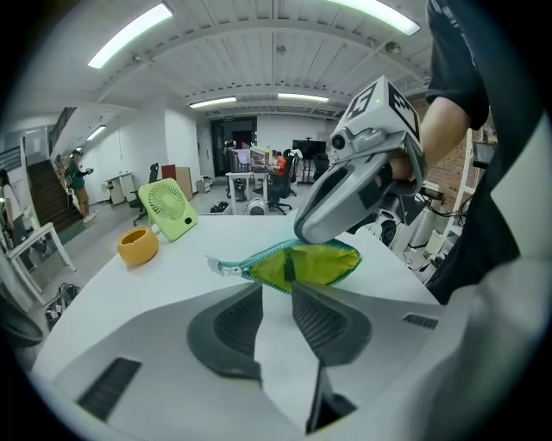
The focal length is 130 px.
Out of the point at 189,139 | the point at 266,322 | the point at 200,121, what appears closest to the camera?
the point at 266,322

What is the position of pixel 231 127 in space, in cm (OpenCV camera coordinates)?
(-168.5, -348.4, 412.0)

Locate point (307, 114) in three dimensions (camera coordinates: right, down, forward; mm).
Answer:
(1049, -3606, 3643)

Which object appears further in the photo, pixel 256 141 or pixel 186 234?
pixel 256 141

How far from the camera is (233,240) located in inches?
12.08

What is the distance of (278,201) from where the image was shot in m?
2.342

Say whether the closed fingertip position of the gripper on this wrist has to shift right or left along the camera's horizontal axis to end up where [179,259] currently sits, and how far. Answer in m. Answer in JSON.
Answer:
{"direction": "left", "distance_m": 0.213}

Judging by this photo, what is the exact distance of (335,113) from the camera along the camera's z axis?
3.453 metres

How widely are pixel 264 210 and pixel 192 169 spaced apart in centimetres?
318.3

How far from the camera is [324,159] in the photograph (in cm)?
333.3

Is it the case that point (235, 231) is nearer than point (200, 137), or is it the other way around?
point (235, 231)

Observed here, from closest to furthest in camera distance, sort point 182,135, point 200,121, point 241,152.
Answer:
point 241,152, point 182,135, point 200,121

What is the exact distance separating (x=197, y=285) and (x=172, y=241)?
180mm

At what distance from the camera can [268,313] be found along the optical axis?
15.3 centimetres

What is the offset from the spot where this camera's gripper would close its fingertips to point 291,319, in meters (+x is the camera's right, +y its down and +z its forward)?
(0.012, 0.078, 0.034)

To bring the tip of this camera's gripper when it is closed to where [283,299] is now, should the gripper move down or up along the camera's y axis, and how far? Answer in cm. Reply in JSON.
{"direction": "down", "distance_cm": 6.4}

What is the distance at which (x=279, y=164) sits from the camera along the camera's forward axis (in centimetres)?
299.3

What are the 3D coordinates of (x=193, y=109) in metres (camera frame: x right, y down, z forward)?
(-2.471, -3.289, 2.776)

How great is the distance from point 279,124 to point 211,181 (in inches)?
127.03

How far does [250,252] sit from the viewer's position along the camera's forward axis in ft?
0.886

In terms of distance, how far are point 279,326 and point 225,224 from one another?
1.035 ft

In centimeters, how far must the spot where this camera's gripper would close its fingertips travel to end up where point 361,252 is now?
24.5

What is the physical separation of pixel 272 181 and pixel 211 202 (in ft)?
5.466

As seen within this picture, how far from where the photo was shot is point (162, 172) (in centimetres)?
232.7

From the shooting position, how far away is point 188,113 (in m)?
2.611

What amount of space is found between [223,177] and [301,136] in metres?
3.386

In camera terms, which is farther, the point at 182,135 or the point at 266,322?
the point at 182,135
